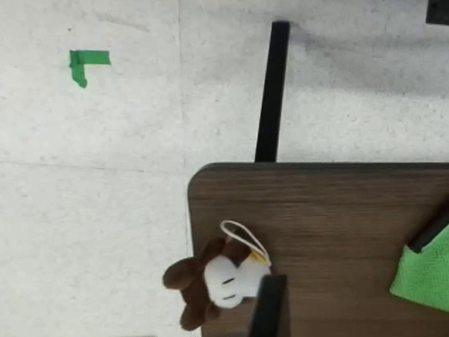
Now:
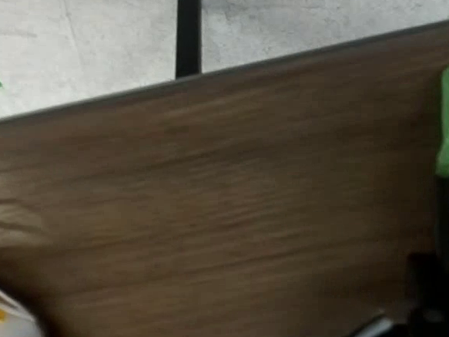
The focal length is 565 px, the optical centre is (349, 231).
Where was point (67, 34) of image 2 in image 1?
[174, 35]
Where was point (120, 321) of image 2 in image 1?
[302, 275]
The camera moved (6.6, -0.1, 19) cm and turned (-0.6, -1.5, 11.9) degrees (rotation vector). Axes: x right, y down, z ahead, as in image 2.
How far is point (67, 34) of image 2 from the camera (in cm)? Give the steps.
Match in image 1: (174, 35)
Lens distortion: small
Corrected for the turn = (174, 35) rotated by (0.6, 1.5, -11.9) degrees = (153, 69)
Disparity in x = 153 - 67 = 86 px
Pixels from centre = 153 - 349 = -196 px
Depth = (focal length × move right - pixels from centre × move ahead) / disparity = (565 × 6.6 - (-196) × 19) / 86 = (3729 - (-3724)) / 86 = 7453 / 86 = 86.7 cm
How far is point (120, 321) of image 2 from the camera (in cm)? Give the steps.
Match in image 1: (302, 275)
Lens distortion: small
Corrected for the turn = (302, 275) rotated by (0.6, 1.5, -11.9) degrees = (326, 276)
Disparity in x = 326 - 120 = 206 px
Pixels from centre = 326 - 349 = -23 px
Depth = (focal length × move right - pixels from centre × move ahead) / disparity = (565 × 6.6 - (-23) × 19) / 206 = (3729 - (-437)) / 206 = 4166 / 206 = 20.2 cm
